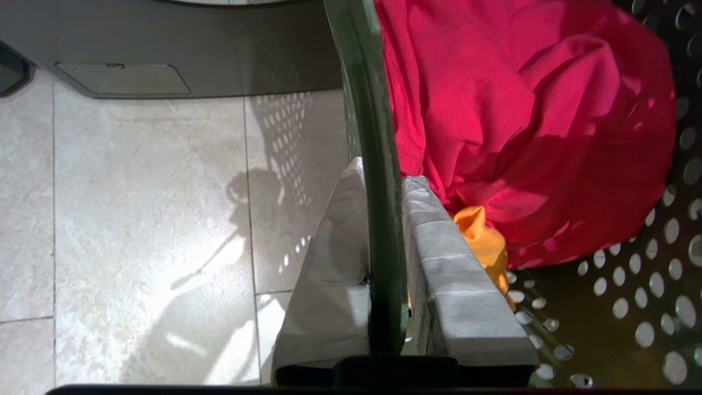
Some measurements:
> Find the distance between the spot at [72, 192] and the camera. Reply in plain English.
Depth: 594mm.
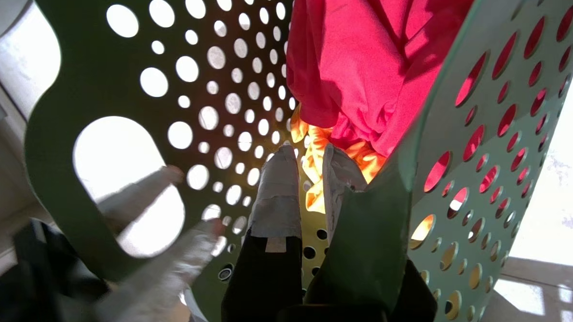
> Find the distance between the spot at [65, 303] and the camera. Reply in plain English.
Depth: 184mm.
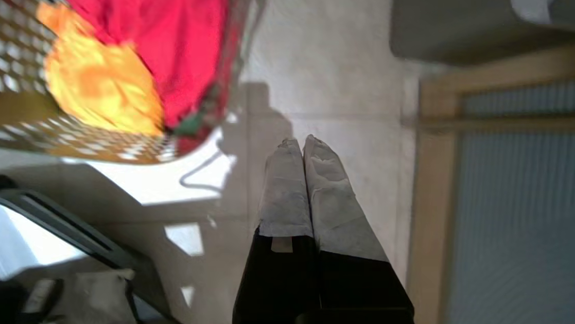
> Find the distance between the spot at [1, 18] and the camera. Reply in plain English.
Depth: 350mm.
